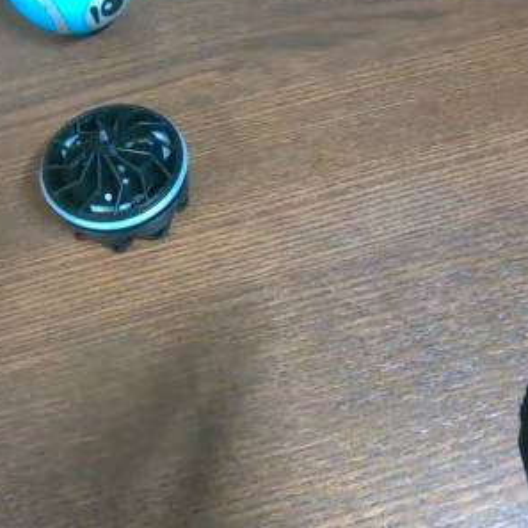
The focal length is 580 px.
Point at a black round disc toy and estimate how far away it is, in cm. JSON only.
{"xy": [111, 173], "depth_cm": 19.8}
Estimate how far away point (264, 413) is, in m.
0.18
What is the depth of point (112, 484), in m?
0.17
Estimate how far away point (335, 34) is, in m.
0.26
